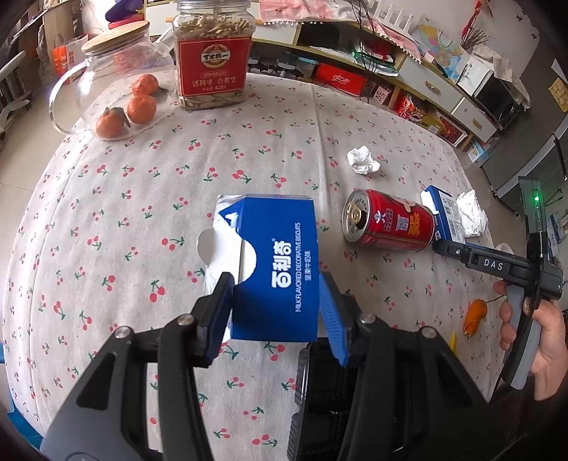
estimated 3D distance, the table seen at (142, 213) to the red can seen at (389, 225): 0.212 m
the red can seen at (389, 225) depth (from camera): 0.163 m
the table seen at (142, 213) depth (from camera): 0.168 m
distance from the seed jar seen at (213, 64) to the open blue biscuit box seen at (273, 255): 0.219 m
